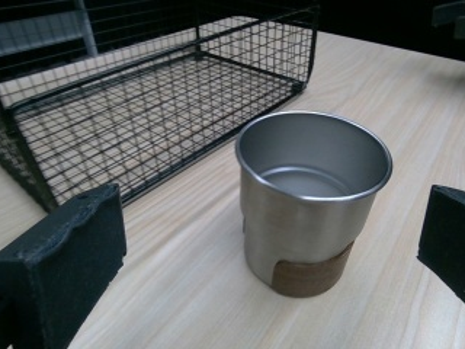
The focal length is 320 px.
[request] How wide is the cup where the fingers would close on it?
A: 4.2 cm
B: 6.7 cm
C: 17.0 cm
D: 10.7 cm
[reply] B
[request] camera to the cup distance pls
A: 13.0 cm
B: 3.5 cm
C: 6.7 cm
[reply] A
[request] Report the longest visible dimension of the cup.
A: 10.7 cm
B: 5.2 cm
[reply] A
